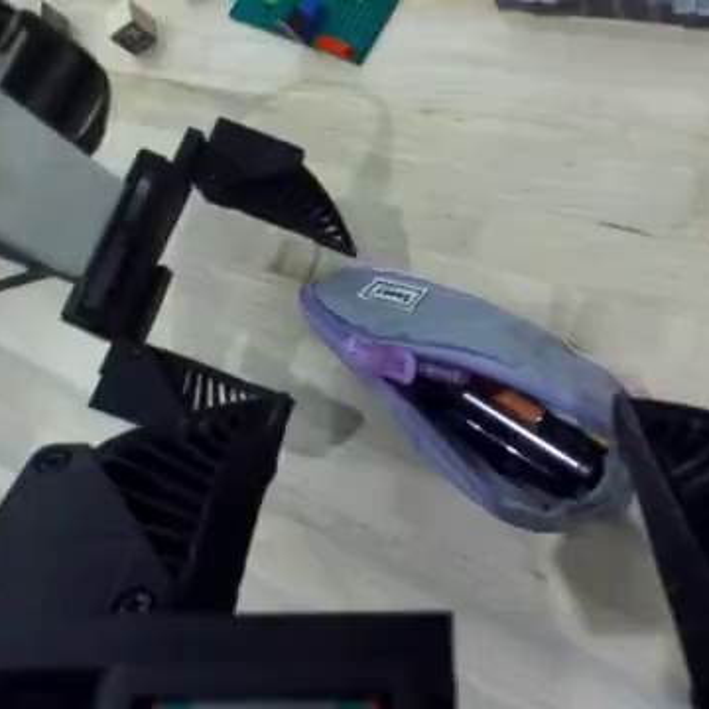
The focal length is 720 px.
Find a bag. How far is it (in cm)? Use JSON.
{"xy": [398, 323], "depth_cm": 38.8}
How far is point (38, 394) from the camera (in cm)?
62.0
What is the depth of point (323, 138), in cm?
55.4
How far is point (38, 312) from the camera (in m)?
0.65
